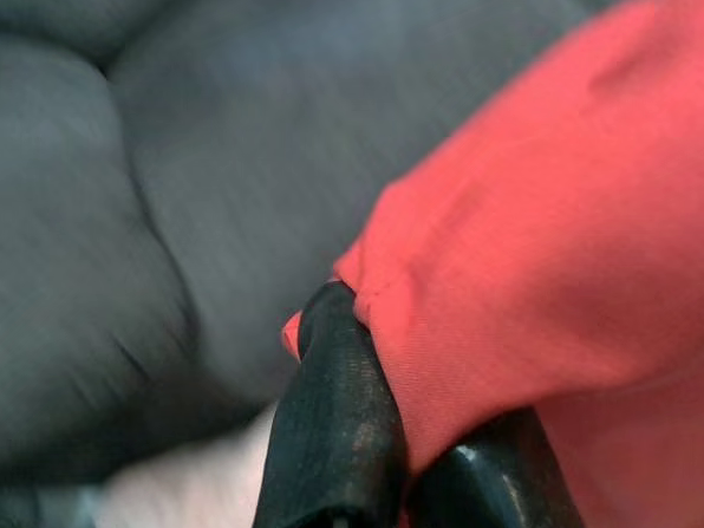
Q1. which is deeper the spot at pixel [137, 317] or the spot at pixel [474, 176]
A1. spot at pixel [137, 317]

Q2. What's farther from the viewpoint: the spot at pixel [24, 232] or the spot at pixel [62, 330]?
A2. spot at pixel [24, 232]

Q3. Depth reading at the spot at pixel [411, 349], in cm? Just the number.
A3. 6.0

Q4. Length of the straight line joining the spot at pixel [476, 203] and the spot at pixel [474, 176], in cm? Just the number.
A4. 0.5

